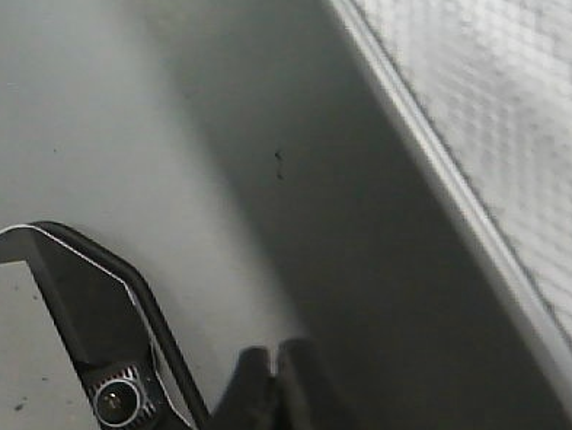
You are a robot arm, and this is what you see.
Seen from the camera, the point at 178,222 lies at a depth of 1009 millimeters.
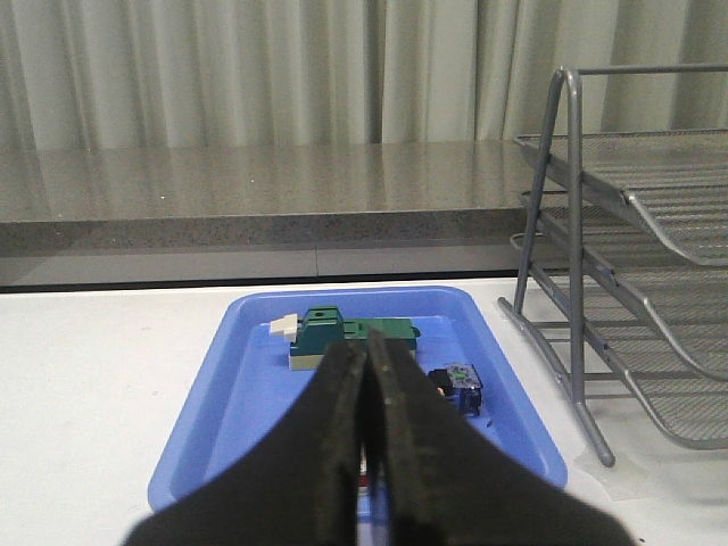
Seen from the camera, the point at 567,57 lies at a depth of 1227 millimeters.
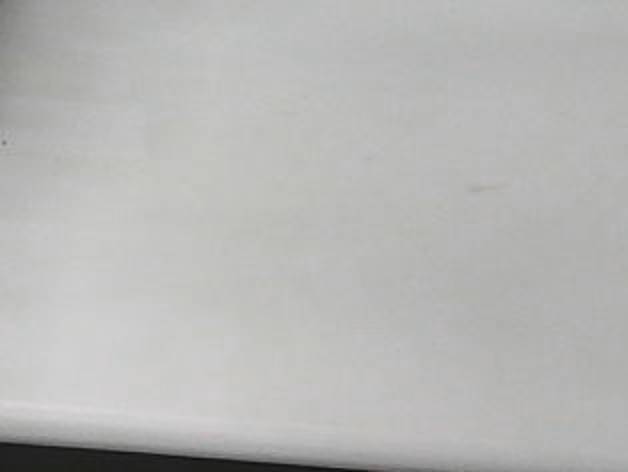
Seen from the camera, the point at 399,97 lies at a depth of 453 millimeters.
